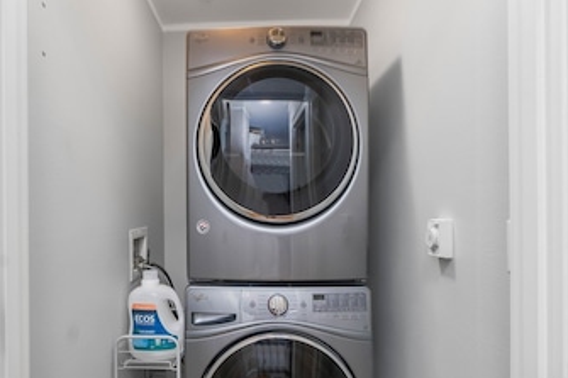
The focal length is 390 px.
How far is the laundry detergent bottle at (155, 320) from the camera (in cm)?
146.3
